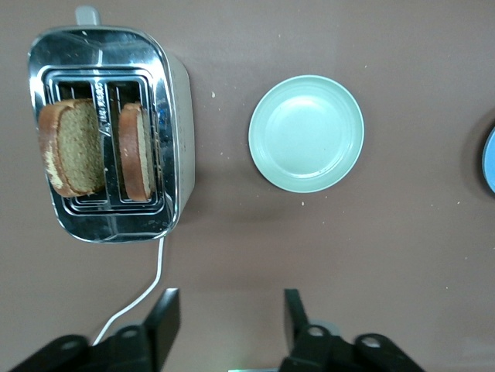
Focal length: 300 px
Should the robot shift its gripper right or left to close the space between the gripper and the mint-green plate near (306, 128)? right
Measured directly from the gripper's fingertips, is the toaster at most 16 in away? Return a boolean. True
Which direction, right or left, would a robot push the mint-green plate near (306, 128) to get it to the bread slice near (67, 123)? left
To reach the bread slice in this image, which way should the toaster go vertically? down
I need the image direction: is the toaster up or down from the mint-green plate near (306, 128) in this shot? up
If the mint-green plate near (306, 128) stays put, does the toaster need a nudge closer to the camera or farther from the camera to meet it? farther
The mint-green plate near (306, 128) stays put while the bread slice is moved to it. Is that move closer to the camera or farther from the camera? farther
